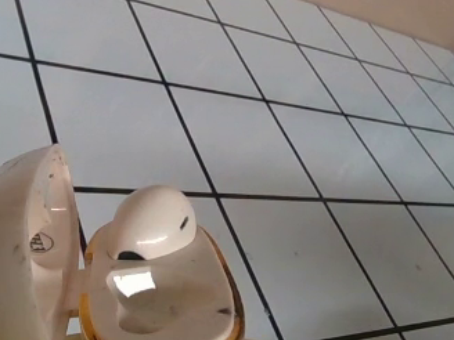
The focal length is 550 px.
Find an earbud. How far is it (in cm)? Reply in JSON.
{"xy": [152, 225], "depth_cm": 8.2}
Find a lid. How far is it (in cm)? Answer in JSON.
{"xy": [14, 232], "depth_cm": 7.4}
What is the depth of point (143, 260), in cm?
8.1
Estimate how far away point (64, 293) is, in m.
0.078
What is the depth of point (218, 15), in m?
0.510
